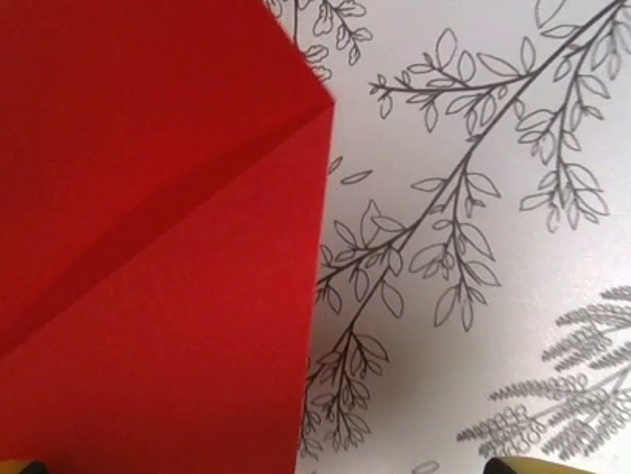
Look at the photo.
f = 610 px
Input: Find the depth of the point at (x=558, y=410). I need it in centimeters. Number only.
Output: 12.0
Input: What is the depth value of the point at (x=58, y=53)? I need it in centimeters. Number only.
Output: 9.7
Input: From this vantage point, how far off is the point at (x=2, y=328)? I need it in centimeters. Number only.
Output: 10.3
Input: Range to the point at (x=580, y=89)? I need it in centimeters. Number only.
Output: 11.4
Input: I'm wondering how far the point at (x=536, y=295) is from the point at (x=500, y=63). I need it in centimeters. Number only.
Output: 4.3
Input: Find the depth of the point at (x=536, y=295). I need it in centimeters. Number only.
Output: 11.7
